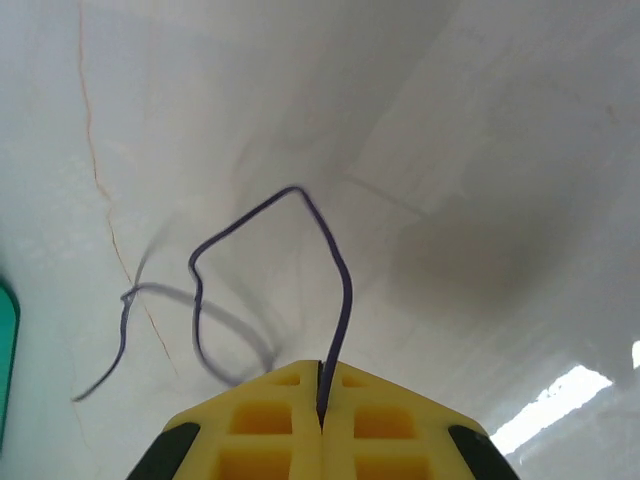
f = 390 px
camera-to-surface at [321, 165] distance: 11.0 centimetres
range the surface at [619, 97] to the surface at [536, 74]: 1.6 centimetres
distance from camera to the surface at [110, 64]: 13.9 centimetres
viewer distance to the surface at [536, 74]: 8.2 centimetres
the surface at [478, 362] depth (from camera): 10.3 centimetres
